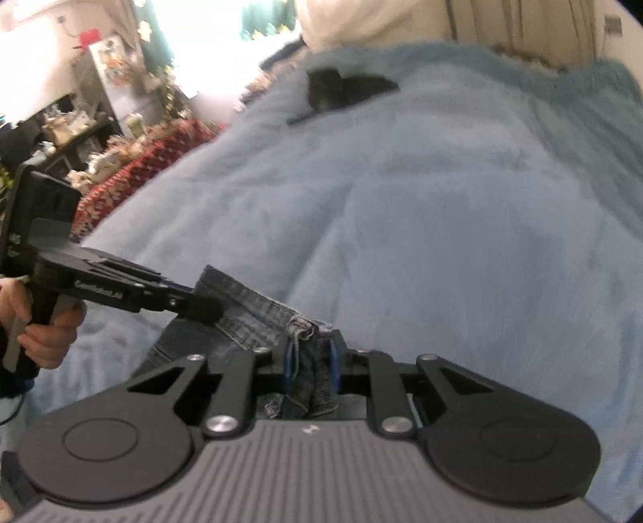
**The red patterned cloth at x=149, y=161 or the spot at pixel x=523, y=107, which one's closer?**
The spot at pixel x=523, y=107 is closer.

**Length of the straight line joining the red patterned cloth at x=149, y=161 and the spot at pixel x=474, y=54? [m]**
Around 1.495 m.

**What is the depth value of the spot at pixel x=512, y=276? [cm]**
Looks like 18.2 cm.

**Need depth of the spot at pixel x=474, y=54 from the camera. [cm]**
Around 81.9 cm.

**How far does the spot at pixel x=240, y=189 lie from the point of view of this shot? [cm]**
Close to 49.6 cm.

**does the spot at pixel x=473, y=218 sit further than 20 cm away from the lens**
yes

